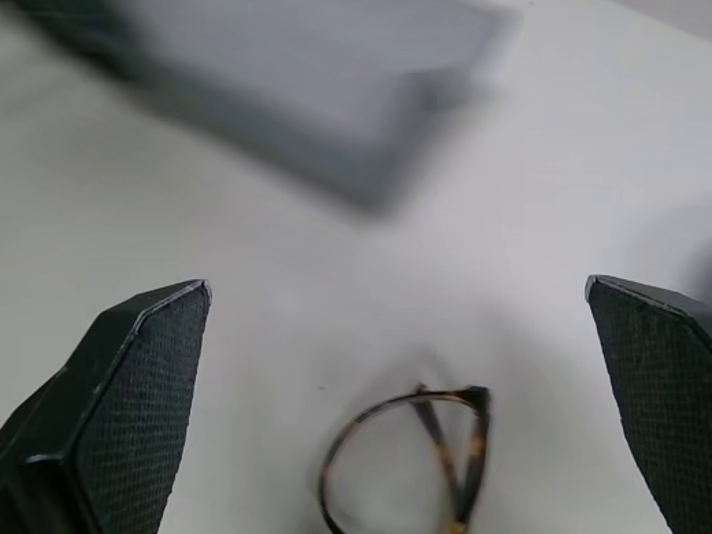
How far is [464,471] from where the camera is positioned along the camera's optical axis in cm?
16.1

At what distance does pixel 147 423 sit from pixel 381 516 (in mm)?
101

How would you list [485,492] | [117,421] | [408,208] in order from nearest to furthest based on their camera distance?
[117,421] < [485,492] < [408,208]

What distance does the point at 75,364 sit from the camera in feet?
0.21

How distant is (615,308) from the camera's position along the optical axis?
0.301 ft

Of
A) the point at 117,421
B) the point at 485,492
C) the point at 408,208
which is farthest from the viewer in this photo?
the point at 408,208

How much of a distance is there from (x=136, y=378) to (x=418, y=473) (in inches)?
4.46

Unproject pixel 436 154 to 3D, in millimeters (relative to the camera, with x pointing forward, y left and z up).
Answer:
(260, -38, 54)

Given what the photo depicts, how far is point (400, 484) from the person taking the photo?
0.520ft

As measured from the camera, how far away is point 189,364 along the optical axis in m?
0.09

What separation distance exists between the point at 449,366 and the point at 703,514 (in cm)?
11.6

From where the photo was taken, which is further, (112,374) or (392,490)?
(392,490)

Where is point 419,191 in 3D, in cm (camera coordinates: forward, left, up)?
(24.2, -2.8, 3.4)

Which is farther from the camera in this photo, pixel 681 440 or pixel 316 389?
pixel 316 389

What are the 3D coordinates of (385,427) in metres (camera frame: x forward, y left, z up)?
(0.169, -0.009, -0.050)

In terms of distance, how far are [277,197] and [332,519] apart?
13.1 centimetres

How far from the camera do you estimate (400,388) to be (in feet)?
0.59

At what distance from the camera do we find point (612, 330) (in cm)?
9.3

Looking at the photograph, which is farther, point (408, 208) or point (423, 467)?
point (408, 208)

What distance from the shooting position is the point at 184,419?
0.09 meters

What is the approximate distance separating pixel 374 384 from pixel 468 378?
3.2cm

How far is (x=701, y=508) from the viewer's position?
0.07 meters

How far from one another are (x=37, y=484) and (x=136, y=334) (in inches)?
0.84
